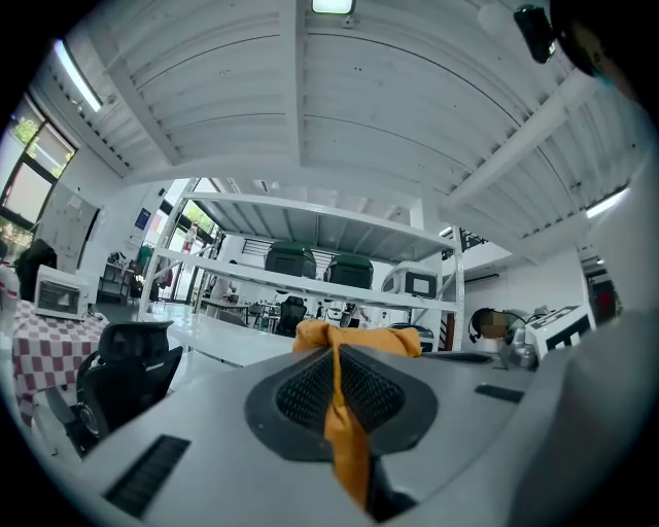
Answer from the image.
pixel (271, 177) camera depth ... 61 in.
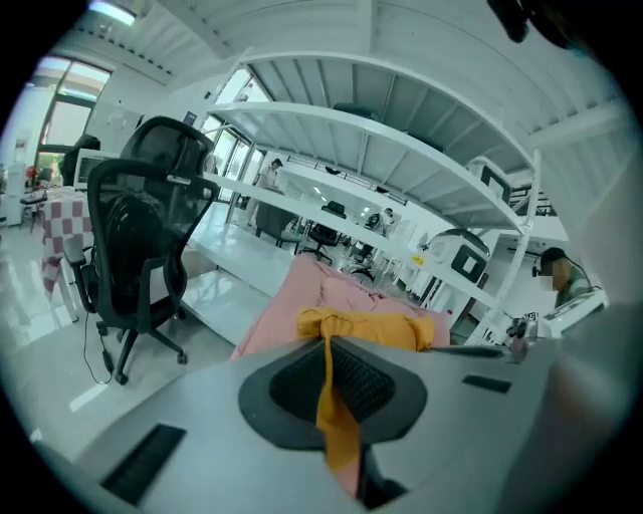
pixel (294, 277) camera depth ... 18 in.
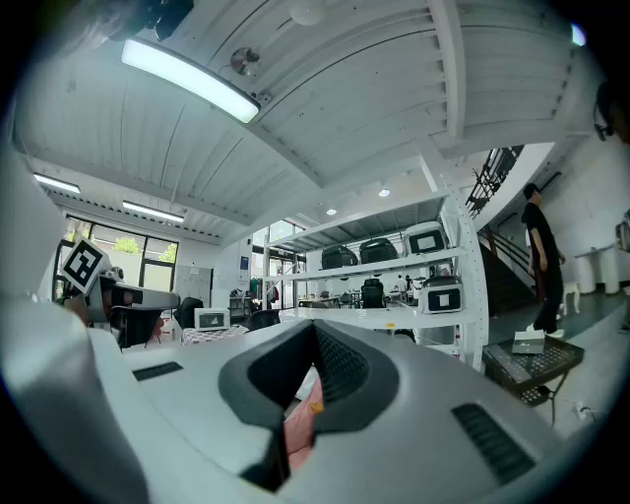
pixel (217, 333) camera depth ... 55 in.
